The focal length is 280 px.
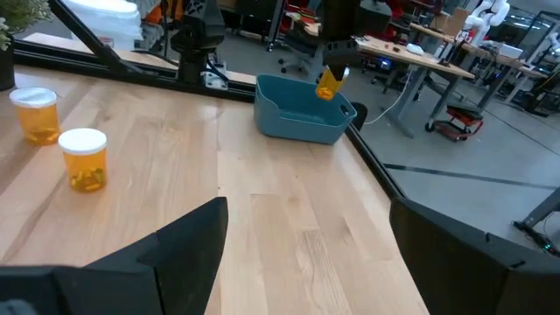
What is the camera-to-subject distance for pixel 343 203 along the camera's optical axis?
0.454 meters

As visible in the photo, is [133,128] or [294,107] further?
[294,107]

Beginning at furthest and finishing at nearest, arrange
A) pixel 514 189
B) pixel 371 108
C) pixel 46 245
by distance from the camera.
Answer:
pixel 371 108 > pixel 514 189 > pixel 46 245

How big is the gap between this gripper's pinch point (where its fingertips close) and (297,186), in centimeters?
34.9

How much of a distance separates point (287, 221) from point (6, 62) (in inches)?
19.11

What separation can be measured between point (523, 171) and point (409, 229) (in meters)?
3.930

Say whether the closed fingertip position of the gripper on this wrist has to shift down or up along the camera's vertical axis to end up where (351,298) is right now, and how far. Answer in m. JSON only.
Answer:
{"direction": "down", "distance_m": 0.140}

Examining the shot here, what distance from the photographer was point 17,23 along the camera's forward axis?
0.393 metres

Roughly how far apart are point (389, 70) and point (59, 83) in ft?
14.030

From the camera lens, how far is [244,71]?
303.8 cm

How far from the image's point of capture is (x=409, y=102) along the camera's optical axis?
3.245 metres

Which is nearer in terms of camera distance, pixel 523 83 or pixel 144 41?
pixel 144 41

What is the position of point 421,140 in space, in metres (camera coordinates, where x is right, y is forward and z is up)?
(1.490, 3.007, 0.194)

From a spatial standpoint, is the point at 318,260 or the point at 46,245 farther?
the point at 318,260

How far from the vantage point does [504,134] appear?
391.8 cm

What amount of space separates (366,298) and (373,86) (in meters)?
4.177

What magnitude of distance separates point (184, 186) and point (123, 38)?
2.006m

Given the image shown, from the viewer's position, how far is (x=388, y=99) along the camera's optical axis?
12.495 feet

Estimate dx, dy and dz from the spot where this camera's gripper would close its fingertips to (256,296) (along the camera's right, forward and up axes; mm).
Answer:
(-36, 182, -124)

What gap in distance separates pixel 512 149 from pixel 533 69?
1.367 m

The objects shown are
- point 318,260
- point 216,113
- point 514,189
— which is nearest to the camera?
point 318,260

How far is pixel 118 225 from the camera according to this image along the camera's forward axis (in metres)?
0.314

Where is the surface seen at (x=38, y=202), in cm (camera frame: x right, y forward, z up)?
(-26.8, 30.8, -4.8)

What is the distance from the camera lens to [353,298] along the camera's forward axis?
0.320 meters

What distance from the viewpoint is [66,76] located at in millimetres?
536

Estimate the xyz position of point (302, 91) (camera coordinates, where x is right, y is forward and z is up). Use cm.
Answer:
(4.7, 64.5, 15.3)

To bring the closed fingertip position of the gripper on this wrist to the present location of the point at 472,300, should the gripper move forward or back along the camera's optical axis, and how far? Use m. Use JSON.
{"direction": "back", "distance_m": 0.042}
